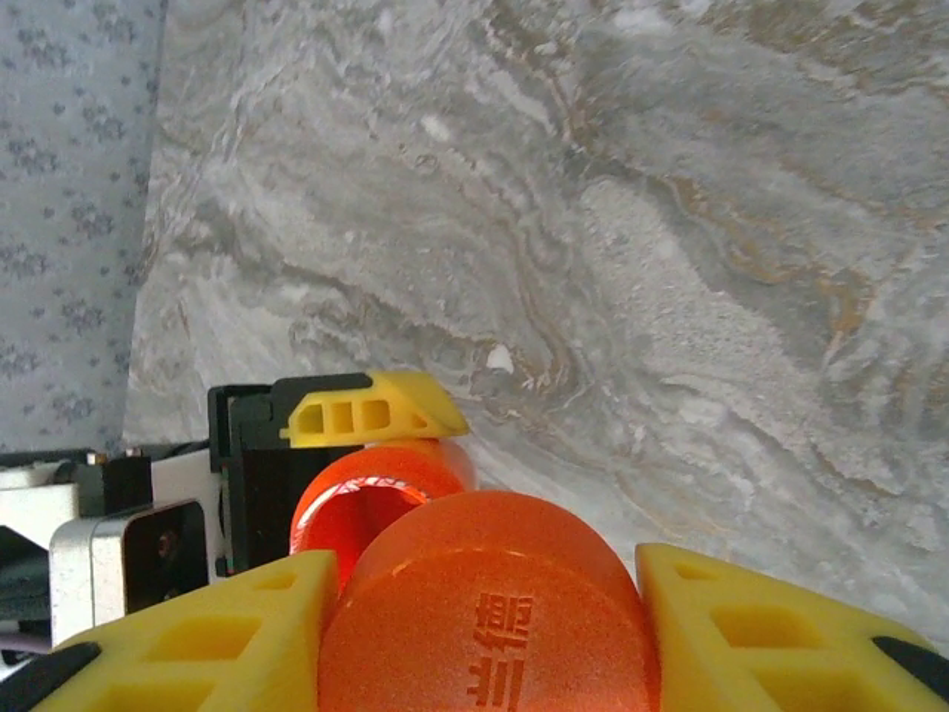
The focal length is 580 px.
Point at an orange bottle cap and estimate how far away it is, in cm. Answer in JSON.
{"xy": [490, 601], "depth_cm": 7.8}
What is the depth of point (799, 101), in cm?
28.9
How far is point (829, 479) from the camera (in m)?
0.28
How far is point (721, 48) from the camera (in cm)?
31.1
